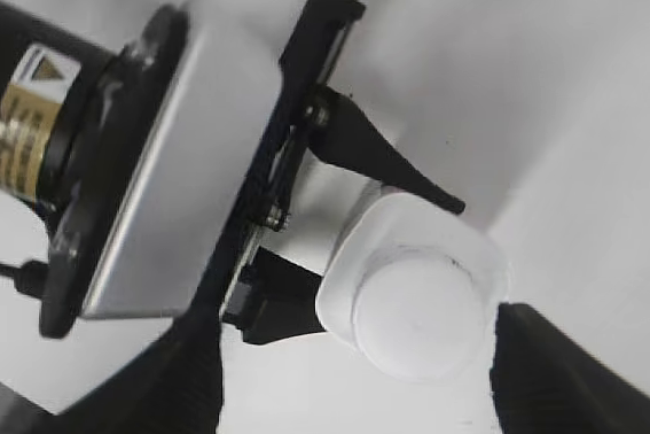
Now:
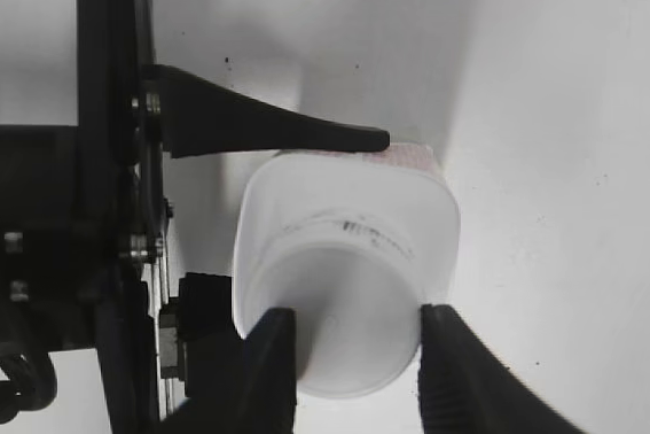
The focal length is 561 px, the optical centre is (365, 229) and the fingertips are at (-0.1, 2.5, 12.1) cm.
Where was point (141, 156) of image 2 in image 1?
[284, 147]
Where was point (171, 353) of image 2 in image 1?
[239, 303]
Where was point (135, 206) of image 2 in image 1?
[271, 184]
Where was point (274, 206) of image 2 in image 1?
[390, 227]
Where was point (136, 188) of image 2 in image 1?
[273, 170]
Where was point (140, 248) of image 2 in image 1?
[275, 217]
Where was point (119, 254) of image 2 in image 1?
[259, 215]
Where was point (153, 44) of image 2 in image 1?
[331, 71]
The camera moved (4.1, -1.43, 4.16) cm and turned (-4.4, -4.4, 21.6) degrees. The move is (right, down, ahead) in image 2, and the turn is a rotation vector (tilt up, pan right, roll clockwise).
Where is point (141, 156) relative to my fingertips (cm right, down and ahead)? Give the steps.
In image 1: (284, 147)
Lens distortion: small
Without the rotation = (284, 147) rotated by (4.4, 4.4, -21.6) degrees = (293, 132)
Disparity in x = 293 − 141 = 152 px
Pixels from centre = 293 − 365 = -72 px
Depth = (focal length × move right − pixels from centre × move ahead) / disparity = (561 × 4.1 − (-72) × 4.16) / 152 = (2300.1 − (-299.52)) / 152 = 2599.62 / 152 = 17.1 cm
Right of the camera = (x − centre x) × depth / focal length = (141 − 365) × 17.1 / 561 = -6.8 cm
Down from the camera = (y − centre y) × depth / focal length = (156 − 229) × 17.1 / 561 = -2.2 cm
From the fingertips = (right, down, depth) − fingertips = (-6.8, -2.2, 17.1) − (-0.1, 2.5, 12.1) = (-6.7, -4.7, 5.0) cm
Between the fingers? no
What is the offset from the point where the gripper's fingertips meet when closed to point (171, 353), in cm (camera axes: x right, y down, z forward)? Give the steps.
In image 1: (239, 303)
Lens distortion: small
Without the rotation = (239, 303) rotated by (4.4, 4.4, -21.6) degrees = (311, 292)
Disparity in x = 311 − 171 = 140 px
Pixels from centre = 311 − 365 = -54 px
Depth = (focal length × move right − pixels from centre × move ahead) / disparity = (561 × 4.1 − (-54) × 4.16) / 140 = (2300.1 − (-224.64)) / 140 = 2524.74 / 140 = 18.0 cm
Right of the camera = (x − centre x) × depth / focal length = (171 − 365) × 18.0 / 561 = -6.2 cm
Down from the camera = (y − centre y) × depth / focal length = (353 − 229) × 18.0 / 561 = 4.0 cm
From the fingertips = (right, down, depth) − fingertips = (-6.2, 4.0, 18.0) − (-0.1, 2.5, 12.1) = (-6.1, 1.5, 5.9) cm
Between the fingers? no
